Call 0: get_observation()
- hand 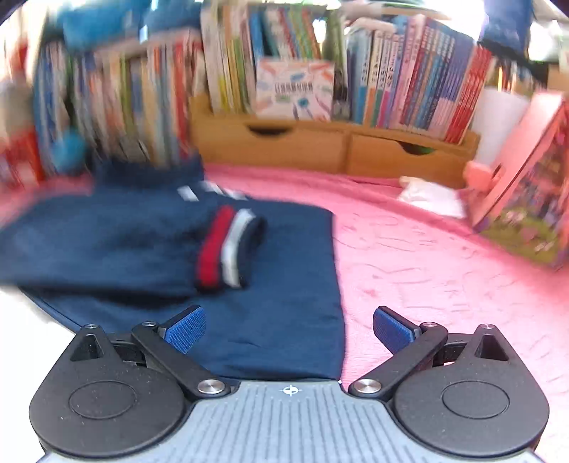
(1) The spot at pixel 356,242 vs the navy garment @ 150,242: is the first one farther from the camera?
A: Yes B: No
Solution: A
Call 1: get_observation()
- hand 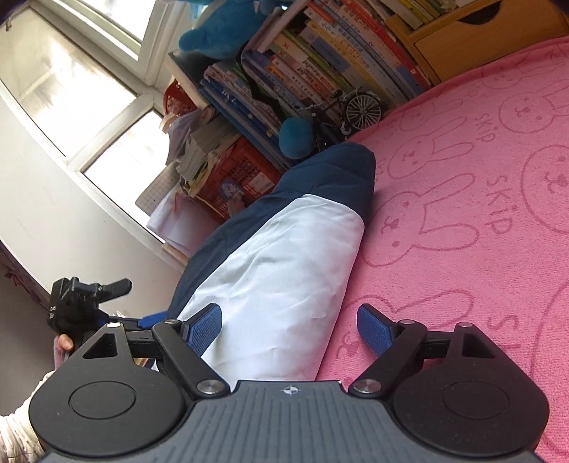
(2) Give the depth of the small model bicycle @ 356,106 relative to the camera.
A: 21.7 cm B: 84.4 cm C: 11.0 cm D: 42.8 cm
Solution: D
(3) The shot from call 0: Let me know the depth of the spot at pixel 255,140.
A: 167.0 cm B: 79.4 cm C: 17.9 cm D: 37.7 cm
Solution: D
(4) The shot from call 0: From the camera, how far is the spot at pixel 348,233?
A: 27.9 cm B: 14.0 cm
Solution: A
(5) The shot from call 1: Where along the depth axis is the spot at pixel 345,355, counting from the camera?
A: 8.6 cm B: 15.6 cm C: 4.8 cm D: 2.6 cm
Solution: B
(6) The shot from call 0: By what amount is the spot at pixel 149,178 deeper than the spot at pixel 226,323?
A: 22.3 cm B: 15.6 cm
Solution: B
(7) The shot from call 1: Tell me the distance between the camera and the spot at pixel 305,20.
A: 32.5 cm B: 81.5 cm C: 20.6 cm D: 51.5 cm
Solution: A
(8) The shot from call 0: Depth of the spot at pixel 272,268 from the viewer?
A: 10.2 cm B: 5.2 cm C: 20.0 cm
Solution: C
